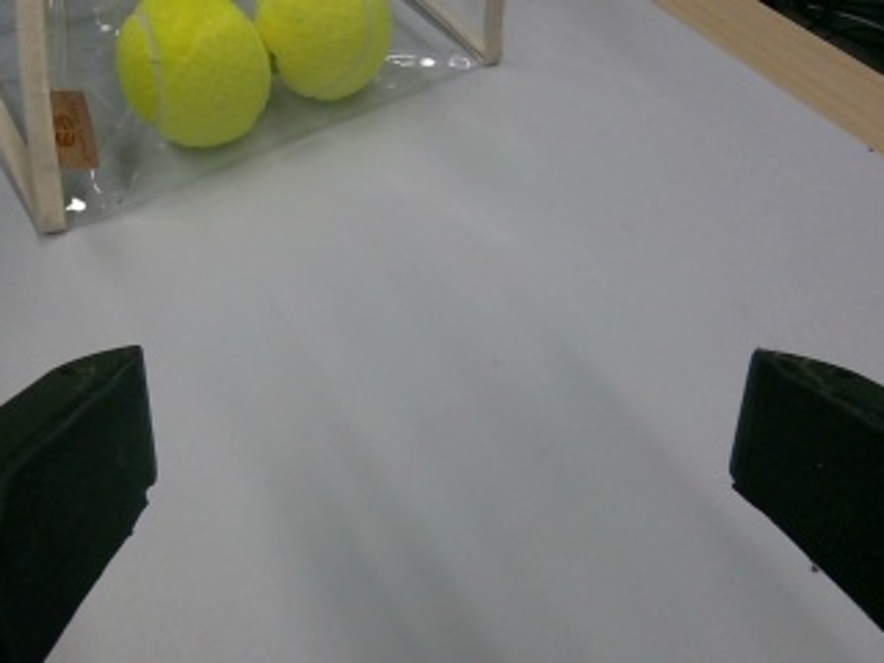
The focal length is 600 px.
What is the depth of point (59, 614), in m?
0.064
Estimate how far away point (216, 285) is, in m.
0.251
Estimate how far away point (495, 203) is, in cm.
27.8
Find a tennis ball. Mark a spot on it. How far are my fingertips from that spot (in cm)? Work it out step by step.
Where the fingertips would meet: at (438, 366), depth ≈ 11.2 cm
Tennis ball: at (191, 51), depth ≈ 24.2 cm
Ahead = object depth − fingertip depth = 24.2 − 11.2 = 13.0 cm
Right of the fingertips ≈ -9.0 cm
Down from the fingertips ≈ -12.0 cm
Total distance = √(ahead² + right² + down²) = √(13.0² + (-9.0)² + (-12.0)²) = 19.8 cm
